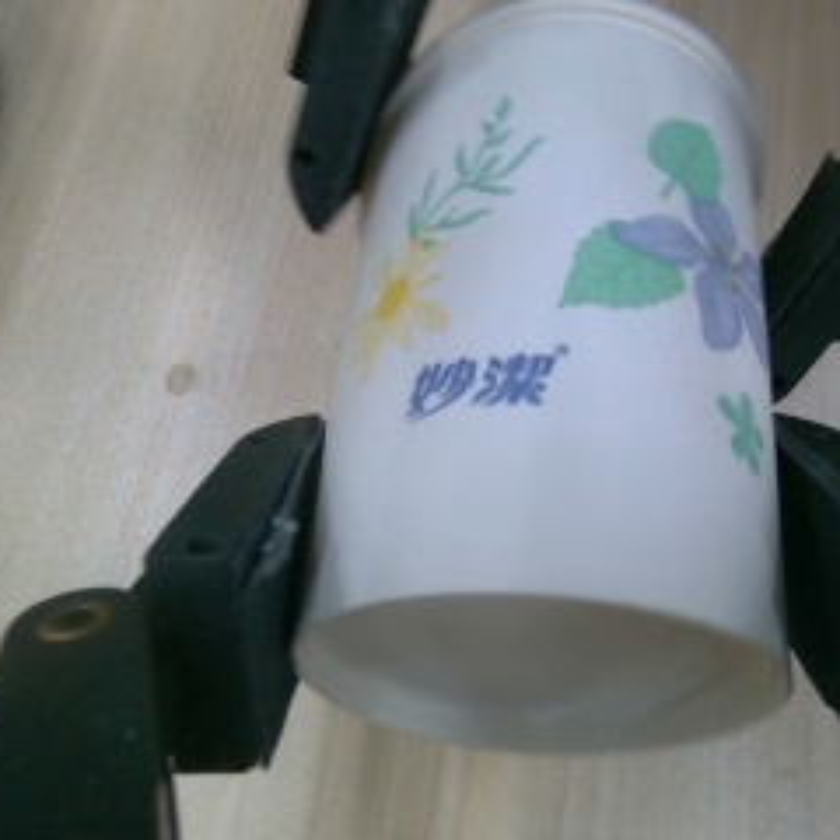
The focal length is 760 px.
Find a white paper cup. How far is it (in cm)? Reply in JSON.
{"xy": [540, 614], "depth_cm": 6.4}
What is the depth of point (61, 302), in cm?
15.5
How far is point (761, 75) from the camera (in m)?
0.20
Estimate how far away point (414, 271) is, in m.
0.08
